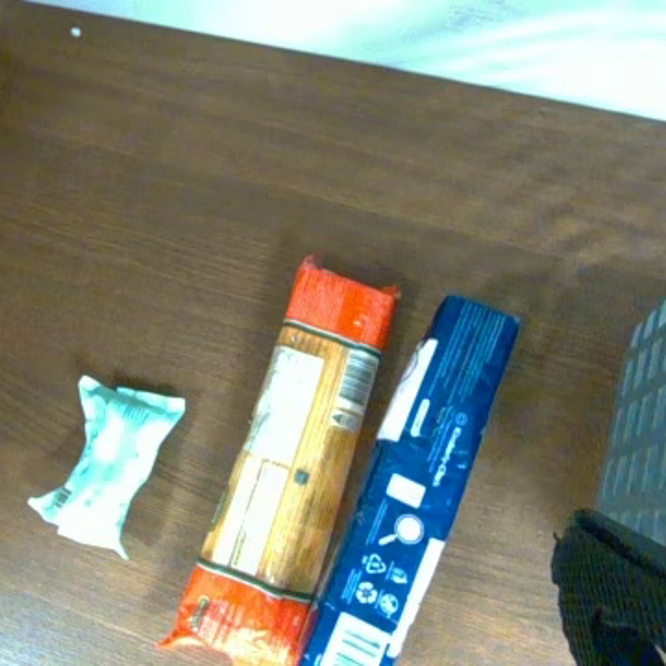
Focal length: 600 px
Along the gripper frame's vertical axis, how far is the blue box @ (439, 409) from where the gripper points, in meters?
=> The gripper's vertical error to the blue box @ (439, 409), expressed in its own frame, is 0.143m down.
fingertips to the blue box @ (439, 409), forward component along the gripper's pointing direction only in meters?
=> Moving straight along its axis, the tool tip reaches the level of the blue box @ (439, 409) after 0.258m.
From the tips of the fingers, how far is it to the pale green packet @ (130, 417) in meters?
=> Right now, the pale green packet @ (130, 417) is 0.370m from the gripper tips.
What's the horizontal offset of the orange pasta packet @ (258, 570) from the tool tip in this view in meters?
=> The side-to-side move that centers the gripper on the orange pasta packet @ (258, 570) is 0.008m to the left.
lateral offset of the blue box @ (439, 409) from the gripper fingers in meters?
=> To be in line with the blue box @ (439, 409), the fingertips should slide 0.110m to the right.
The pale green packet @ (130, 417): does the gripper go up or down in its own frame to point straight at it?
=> In the tool frame, pointing straight at the pale green packet @ (130, 417) requires the gripper to move down.
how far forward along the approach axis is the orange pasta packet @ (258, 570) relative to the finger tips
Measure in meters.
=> In the gripper's forward direction, the gap from the tips to the orange pasta packet @ (258, 570) measures 0.223m.
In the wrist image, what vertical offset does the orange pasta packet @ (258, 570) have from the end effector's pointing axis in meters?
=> Seen from the wrist camera, the orange pasta packet @ (258, 570) sits off the gripper axis vertically, at 0.250m down.
